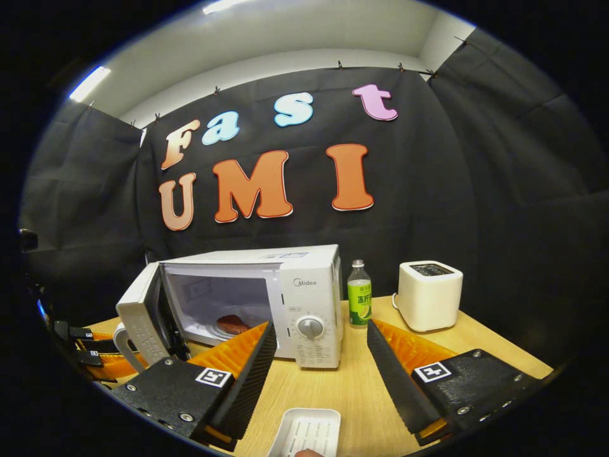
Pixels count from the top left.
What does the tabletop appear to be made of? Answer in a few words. Light-coloured wood
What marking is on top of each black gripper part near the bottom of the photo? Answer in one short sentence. Each one has a square black-and-white marker on it.
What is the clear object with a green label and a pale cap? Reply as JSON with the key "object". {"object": "bottle"}
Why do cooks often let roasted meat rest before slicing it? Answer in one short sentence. Resting helps the meat keep more of its juices when it is cut.
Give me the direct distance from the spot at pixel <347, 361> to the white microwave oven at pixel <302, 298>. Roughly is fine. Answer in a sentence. I'd say 9 inches.
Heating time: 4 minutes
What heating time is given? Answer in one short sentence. The heating time given is 4 minutes.
